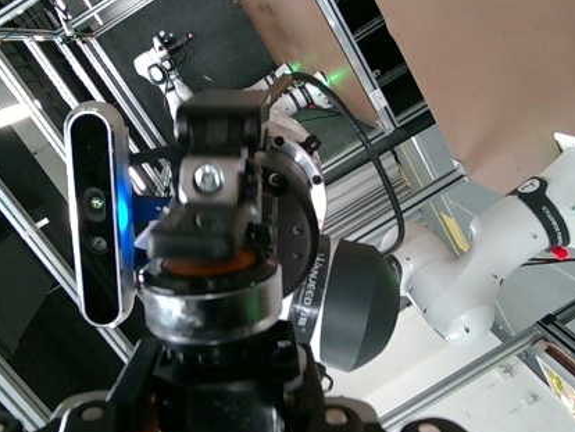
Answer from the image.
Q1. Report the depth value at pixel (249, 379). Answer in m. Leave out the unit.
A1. 0.126

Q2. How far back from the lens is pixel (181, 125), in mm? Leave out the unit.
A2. 164

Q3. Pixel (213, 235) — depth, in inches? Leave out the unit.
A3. 5.2

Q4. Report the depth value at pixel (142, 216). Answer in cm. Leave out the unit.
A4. 26.8

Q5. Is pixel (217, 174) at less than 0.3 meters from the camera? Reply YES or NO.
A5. YES

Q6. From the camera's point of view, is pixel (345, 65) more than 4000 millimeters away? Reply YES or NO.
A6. NO

